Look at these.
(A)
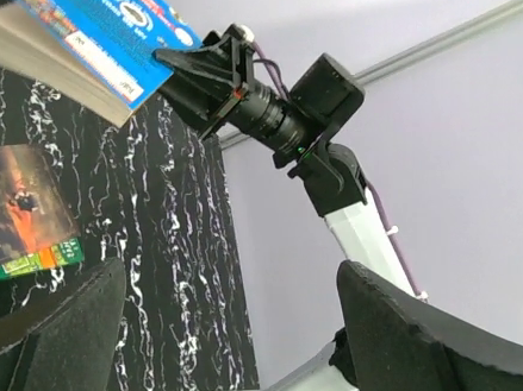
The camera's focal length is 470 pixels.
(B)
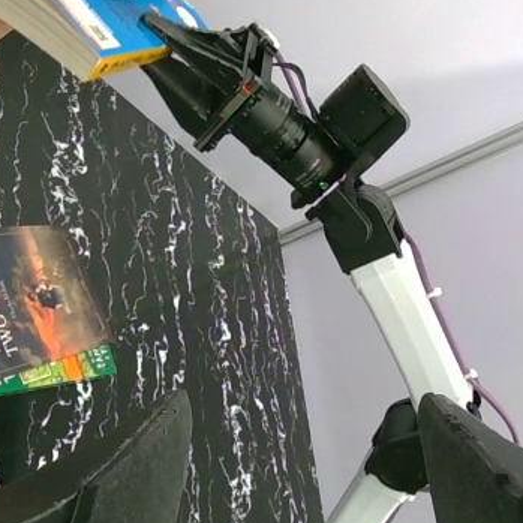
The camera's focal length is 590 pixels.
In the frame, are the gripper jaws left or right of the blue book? right
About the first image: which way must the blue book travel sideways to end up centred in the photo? right
